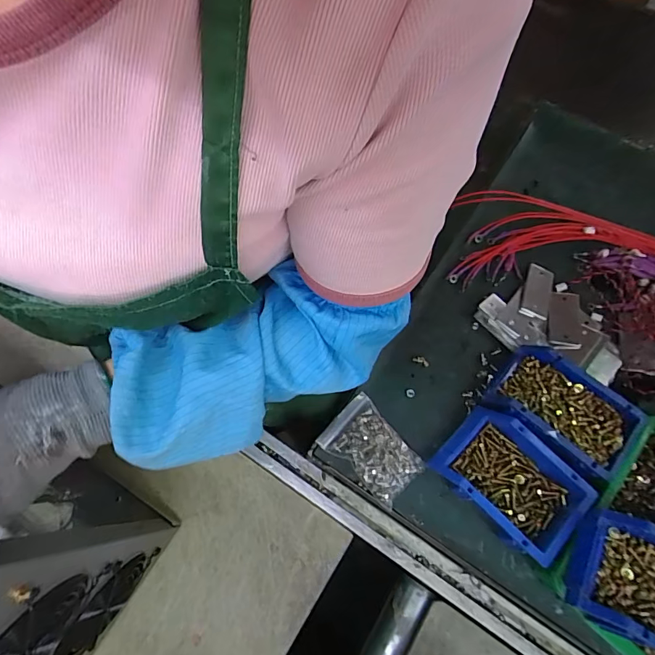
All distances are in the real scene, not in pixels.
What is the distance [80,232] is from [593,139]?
3.275 ft

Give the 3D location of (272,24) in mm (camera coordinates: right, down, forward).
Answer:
(-18, -97, 135)

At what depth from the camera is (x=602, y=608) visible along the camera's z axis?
0.390m

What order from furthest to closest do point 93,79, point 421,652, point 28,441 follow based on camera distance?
point 421,652, point 28,441, point 93,79

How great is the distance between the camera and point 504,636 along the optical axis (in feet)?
1.647

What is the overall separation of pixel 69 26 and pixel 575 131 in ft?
3.499

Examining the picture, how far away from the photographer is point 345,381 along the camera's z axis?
1.002ft

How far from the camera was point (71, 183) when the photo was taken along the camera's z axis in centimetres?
17.6

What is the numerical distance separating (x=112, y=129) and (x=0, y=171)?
55 mm

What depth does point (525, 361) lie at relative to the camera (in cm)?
56.4

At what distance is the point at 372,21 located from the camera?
0.130 m

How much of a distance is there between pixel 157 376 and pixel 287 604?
386 millimetres

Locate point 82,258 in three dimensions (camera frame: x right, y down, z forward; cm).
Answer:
(-11.6, -3.3, 20.0)

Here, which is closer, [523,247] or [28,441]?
[28,441]

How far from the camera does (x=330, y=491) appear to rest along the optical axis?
56.0 centimetres

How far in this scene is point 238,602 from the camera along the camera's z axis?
50.6 cm

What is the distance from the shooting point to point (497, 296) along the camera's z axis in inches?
24.79

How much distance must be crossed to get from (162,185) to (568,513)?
0.543 m

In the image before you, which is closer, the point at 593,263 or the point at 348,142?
the point at 348,142

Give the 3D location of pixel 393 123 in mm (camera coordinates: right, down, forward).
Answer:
(25, -76, 157)

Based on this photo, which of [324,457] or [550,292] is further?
[550,292]

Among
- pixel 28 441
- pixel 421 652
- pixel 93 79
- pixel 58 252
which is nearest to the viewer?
pixel 93 79

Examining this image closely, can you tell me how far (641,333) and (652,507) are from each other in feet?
0.758
